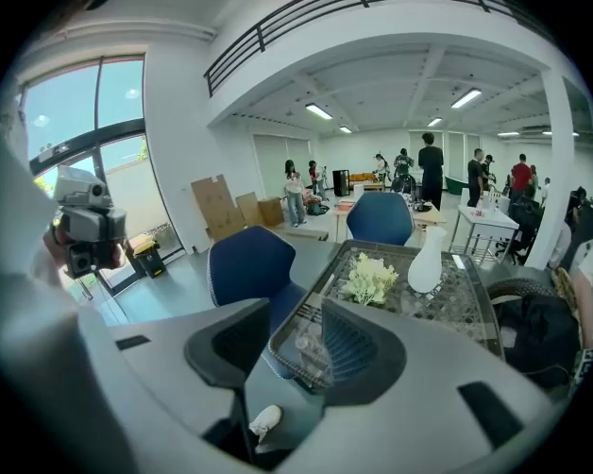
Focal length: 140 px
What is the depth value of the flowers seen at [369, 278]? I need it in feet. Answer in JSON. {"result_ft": 1.2}
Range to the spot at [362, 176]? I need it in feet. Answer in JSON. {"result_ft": 17.5}
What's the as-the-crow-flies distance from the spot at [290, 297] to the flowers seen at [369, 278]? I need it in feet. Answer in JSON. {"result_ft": 1.7}
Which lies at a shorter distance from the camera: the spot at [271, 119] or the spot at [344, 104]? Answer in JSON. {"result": "spot at [344, 104]"}
